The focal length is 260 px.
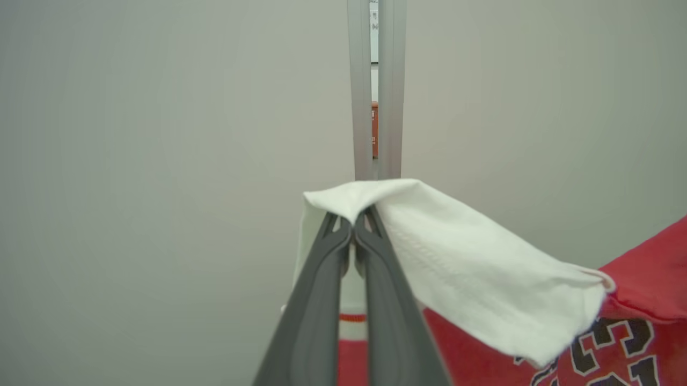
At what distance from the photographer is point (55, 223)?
1.143 ft

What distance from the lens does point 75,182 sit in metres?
0.34

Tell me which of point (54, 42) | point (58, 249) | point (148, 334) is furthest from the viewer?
point (148, 334)

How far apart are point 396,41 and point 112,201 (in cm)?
45.3

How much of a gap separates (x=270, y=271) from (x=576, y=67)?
63.2 cm

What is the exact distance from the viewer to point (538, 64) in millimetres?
420

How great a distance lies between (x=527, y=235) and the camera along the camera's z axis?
1.773ft

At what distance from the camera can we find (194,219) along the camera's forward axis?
0.39 meters

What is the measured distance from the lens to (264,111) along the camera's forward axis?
1.181 feet

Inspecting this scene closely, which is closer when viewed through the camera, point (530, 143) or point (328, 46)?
point (328, 46)

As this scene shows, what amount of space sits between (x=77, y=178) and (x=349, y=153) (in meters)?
0.38

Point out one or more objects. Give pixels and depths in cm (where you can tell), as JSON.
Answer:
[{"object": "garment", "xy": [649, 267]}, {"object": "grey upright post", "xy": [390, 91], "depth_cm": 38.4}]

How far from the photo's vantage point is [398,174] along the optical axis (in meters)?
0.43

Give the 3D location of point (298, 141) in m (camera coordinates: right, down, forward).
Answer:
(-0.065, -0.060, 0.383)

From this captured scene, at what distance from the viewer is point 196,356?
18.59 inches

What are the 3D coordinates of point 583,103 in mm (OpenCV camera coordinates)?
(438, -144, 464)

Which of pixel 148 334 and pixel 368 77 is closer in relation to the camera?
pixel 368 77

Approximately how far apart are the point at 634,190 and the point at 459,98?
539 mm
